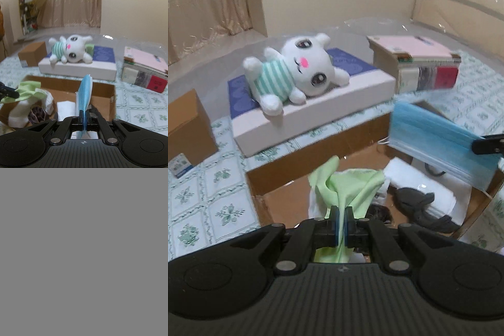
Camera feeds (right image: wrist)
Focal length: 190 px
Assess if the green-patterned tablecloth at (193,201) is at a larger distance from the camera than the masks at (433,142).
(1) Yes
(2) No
1
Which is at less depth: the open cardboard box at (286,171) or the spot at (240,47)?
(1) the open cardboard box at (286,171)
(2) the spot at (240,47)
1
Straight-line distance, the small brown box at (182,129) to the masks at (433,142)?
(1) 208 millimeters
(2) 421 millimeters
2
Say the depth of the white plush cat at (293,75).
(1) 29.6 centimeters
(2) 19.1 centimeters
1
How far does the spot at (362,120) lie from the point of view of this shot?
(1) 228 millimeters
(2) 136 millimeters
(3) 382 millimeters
3
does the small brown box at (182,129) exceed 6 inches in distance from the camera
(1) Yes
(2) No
1
